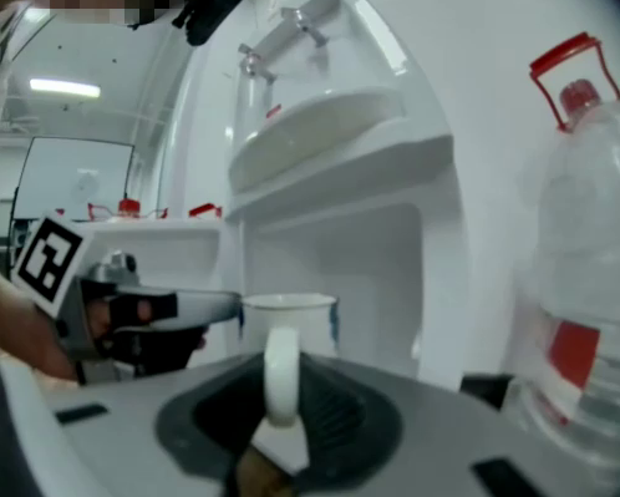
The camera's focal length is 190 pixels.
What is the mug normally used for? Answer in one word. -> Drinking
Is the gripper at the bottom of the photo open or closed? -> The gripper is closed around the handle of the mug.
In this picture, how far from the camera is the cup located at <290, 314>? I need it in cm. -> Looking through the camera, the cup located at <290, 314> is about 11.0 centimeters away.
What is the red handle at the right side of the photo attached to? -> The red handle is attached to the neck of the large clear plastic bottle.
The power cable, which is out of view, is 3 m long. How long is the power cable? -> The power cable is 3 m long.
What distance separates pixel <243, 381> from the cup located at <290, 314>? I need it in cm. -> Pixel <243, 381> and the cup located at <290, 314> sit about 4.8 centimeters from each other.
